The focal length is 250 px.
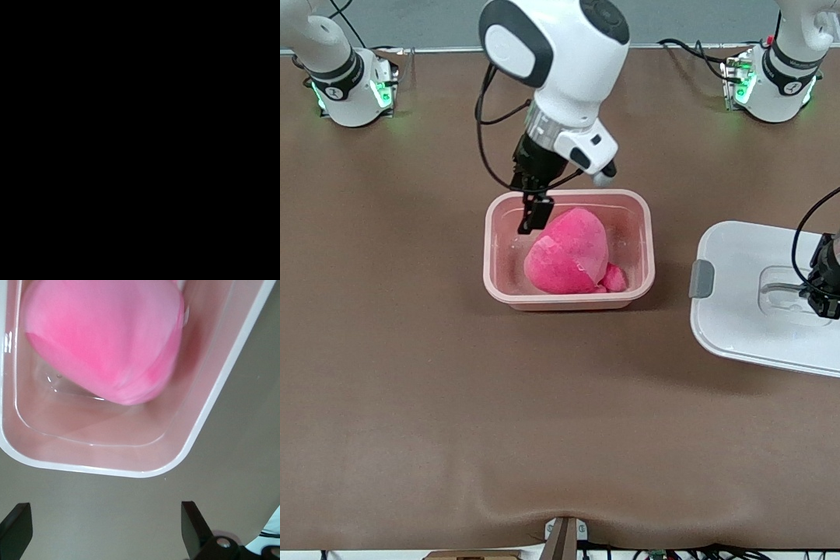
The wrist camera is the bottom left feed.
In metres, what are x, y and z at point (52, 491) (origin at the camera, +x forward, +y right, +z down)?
(0.521, -0.182, 0.149)

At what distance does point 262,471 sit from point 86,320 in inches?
21.36

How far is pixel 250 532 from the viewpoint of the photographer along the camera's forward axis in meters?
0.748

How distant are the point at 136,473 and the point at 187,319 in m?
0.227

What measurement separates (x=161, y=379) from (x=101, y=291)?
0.374 feet

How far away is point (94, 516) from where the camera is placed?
0.588m

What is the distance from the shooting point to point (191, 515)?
131mm

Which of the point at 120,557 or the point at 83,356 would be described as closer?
the point at 83,356

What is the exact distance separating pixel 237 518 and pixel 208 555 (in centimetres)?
67.8

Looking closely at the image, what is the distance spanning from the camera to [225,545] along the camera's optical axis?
105 mm

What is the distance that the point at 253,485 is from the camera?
63.1cm

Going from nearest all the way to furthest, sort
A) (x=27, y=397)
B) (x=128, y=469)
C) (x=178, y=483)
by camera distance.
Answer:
(x=128, y=469) → (x=27, y=397) → (x=178, y=483)

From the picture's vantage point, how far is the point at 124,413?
0.430m

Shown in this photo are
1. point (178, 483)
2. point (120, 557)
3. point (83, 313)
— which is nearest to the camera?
point (83, 313)

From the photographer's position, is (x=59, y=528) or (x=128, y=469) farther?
(x=59, y=528)

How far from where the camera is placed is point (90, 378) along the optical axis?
0.276m

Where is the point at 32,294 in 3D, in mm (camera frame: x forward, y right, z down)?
(234, -103, -121)

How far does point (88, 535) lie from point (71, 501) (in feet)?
0.434

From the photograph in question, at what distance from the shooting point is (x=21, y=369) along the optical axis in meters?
0.320

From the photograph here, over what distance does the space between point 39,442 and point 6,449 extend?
43mm

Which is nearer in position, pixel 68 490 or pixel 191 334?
pixel 191 334

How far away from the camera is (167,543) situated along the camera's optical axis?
70.4 centimetres

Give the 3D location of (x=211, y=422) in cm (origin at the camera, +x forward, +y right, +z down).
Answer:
(49.8, 13.8, 0.3)
